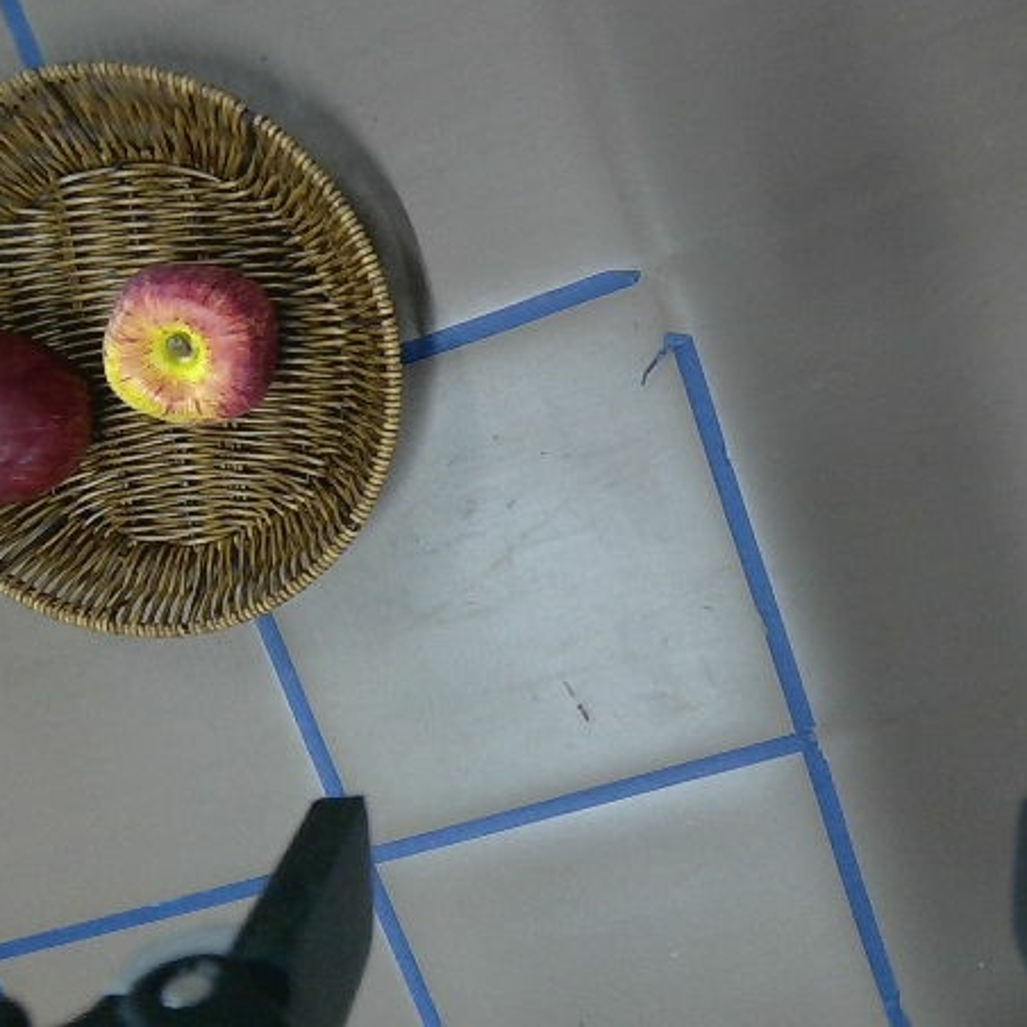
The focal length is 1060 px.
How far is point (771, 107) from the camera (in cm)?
45.1
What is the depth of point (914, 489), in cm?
48.6
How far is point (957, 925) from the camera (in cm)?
53.7
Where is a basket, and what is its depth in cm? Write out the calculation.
Location: (73, 176)
Endpoints: (3, 83), (256, 614)
Apparent size = sqrt((256 - 3)**2 + (614 - 83)**2) = 588 px
Actual size ~ 24.9 cm
Depth = focal length * actual size / apparent size = 1060 * 24.9 / 588 = 44.9 cm
